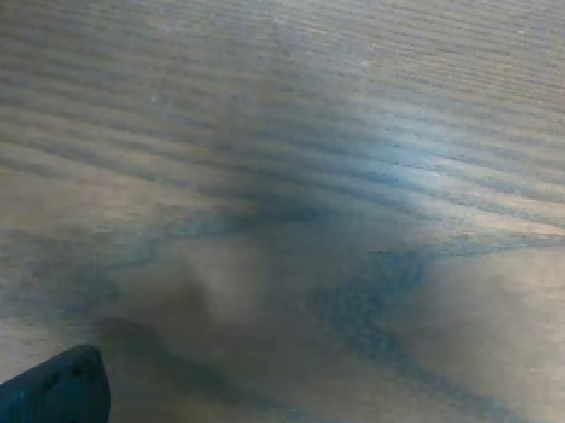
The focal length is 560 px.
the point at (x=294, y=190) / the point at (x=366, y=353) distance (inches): 2.5
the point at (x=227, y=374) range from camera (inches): 7.1
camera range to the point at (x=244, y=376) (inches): 7.1
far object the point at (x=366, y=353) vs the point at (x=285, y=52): point at (x=285, y=52)
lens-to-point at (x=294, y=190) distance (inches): 8.0
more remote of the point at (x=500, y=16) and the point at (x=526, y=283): point at (x=500, y=16)
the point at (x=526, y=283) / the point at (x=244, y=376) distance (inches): 4.2
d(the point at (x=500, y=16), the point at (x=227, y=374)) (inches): 7.6
